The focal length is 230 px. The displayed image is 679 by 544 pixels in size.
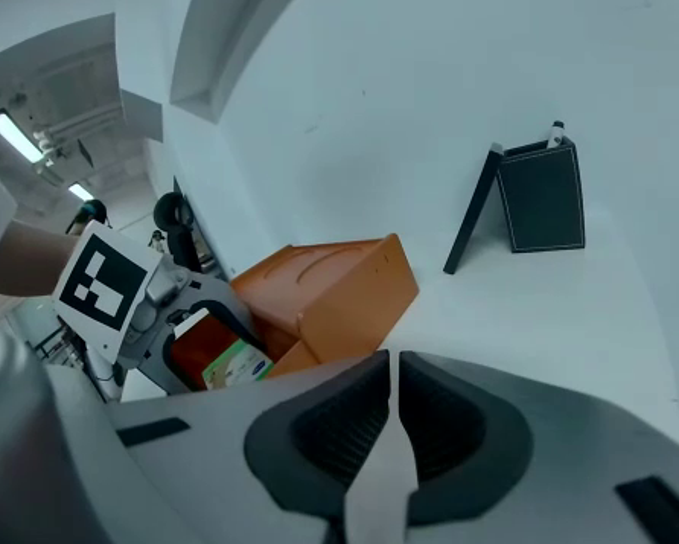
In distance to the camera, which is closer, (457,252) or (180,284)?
(180,284)

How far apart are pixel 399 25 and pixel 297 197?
0.544m

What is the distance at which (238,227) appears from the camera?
1.028 metres

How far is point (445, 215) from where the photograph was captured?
0.376 meters

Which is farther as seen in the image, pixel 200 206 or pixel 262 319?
pixel 200 206

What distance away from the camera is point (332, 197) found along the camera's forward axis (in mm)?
585

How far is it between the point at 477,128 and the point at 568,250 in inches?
8.51

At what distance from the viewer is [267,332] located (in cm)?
25.9

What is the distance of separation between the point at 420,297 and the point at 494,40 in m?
0.370

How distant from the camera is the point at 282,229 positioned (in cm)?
92.0

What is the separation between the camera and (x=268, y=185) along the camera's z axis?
0.813 metres

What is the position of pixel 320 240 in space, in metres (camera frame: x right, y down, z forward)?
(-0.062, -0.101, 0.743)

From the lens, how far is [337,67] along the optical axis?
361 millimetres

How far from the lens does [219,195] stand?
971 mm

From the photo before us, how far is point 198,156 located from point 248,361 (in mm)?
1024

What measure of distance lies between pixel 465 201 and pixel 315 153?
1.279ft

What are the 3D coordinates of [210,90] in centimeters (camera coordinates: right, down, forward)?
(-62.0, -76.7, 81.1)

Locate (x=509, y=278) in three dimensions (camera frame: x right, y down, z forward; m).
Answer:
(0.193, 0.013, 0.221)

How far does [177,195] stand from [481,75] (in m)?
1.373

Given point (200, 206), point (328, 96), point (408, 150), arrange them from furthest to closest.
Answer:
point (200, 206), point (328, 96), point (408, 150)

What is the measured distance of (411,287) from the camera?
0.284 metres

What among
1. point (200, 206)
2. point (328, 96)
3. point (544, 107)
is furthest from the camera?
point (200, 206)

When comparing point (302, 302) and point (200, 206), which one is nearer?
point (302, 302)
